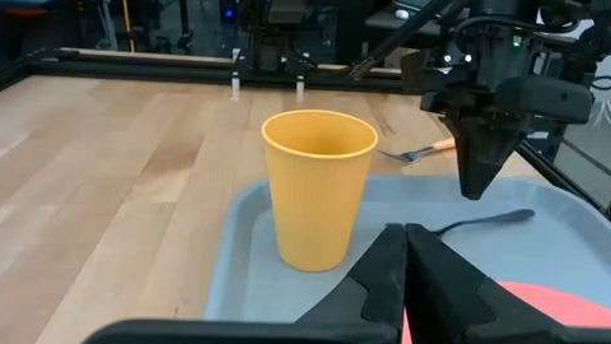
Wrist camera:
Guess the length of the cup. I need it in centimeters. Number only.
12.4
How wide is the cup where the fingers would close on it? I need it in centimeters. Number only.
6.5
